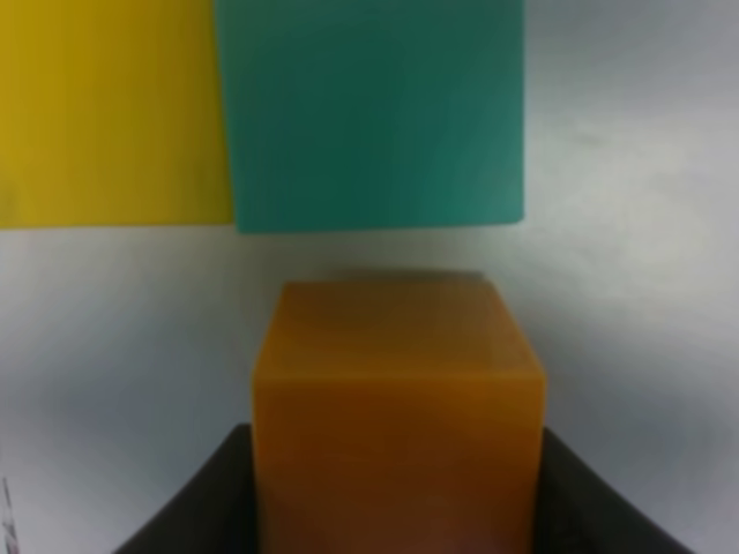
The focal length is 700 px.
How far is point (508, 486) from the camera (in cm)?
10.1
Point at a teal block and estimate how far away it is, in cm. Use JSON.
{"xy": [375, 110], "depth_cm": 9.7}
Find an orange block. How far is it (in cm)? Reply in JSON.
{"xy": [398, 391], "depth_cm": 9.6}
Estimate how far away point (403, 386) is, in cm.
9.6
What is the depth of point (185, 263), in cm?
14.9
